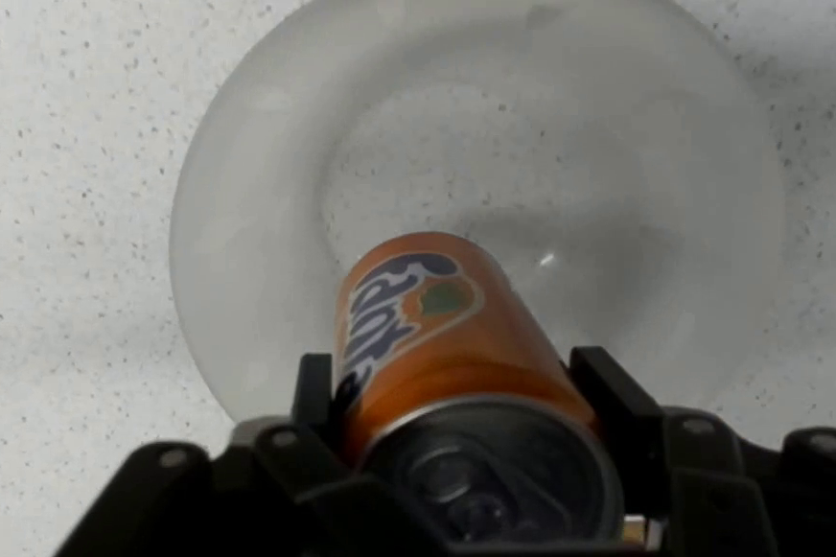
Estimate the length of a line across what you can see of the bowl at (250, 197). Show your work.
True size ≈ 19.9 cm
Edges: (174, 202), (781, 185)
Apparent size = √((781 - 174)² + (202 - 185)²) = 607 px
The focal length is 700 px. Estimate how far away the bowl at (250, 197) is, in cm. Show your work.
Distance from the camera = focal length × true size / apparent size = 700 × 19.9 / 607 = 22.9 cm
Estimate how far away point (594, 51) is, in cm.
23.7
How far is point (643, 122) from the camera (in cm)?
25.3
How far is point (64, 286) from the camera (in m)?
0.342
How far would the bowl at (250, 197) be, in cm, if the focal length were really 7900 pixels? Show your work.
Distance from the camera = focal length × true size / apparent size = 7900 × 19.9 / 607 = 259.0 cm
